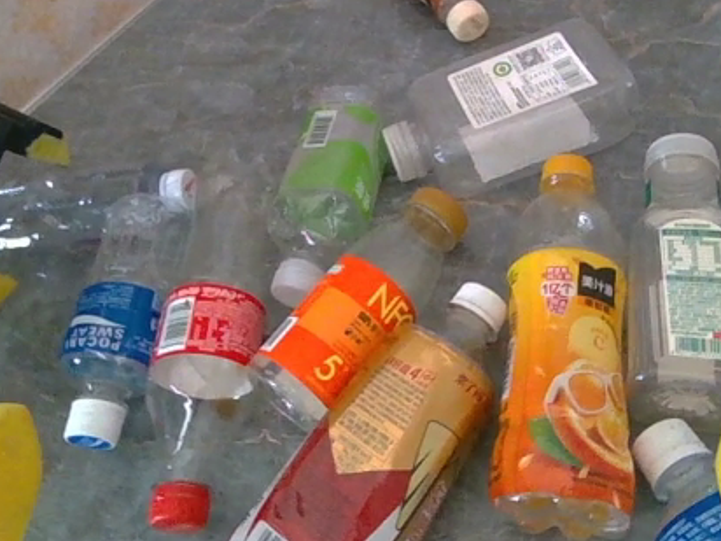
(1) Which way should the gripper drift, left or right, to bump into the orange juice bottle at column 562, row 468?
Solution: right
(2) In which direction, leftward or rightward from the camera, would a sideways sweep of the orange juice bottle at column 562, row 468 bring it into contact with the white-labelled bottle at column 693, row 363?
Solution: rightward
